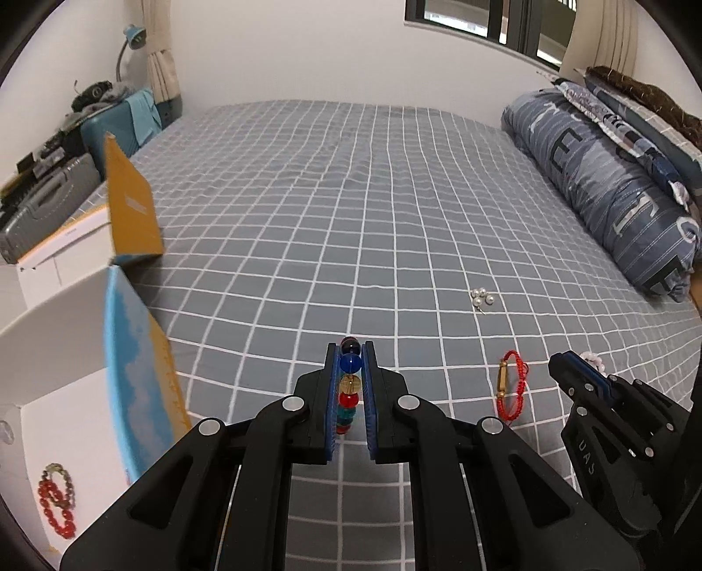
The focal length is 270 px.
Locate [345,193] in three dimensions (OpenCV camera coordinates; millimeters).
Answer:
(-8, -178, 488)

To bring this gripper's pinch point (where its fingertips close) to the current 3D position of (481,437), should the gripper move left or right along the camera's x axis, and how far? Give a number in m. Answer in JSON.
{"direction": "right", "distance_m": 0.038}

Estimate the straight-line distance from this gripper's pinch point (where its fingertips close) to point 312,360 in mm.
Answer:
128

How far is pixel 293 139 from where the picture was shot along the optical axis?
691 millimetres

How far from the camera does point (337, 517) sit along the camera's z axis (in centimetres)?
15.5

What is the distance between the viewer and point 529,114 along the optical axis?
2.136 ft

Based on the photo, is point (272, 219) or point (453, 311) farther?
point (272, 219)

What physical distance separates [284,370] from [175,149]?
32.98 inches

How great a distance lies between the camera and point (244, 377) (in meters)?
0.23

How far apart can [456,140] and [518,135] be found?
332 mm

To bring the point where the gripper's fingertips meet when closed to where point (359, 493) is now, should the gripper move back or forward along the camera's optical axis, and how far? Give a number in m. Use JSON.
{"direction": "forward", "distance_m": 0.039}

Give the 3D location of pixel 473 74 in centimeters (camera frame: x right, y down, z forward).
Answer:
(48.0, -82.7, 71.5)

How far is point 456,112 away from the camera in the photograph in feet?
2.80

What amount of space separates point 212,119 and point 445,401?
111.3 cm

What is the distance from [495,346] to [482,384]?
0.177 ft

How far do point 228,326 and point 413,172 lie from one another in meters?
0.53

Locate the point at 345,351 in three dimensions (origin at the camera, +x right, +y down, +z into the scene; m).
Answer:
(-0.002, 0.029, 0.125)

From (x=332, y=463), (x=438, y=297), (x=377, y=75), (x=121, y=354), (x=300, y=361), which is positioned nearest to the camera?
(x=121, y=354)

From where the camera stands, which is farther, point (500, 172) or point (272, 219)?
point (500, 172)

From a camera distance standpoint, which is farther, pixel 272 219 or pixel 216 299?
pixel 272 219

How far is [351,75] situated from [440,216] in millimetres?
766

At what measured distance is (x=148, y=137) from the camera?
0.74 meters

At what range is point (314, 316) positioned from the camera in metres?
0.29

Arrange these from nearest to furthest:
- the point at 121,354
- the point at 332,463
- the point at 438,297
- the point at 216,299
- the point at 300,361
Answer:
the point at 121,354 < the point at 332,463 < the point at 300,361 < the point at 216,299 < the point at 438,297

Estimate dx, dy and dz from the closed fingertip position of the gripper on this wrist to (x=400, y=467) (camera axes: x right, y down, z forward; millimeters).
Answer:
(42, 112, 54)

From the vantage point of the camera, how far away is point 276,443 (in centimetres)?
6.2

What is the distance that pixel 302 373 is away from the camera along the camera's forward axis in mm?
239
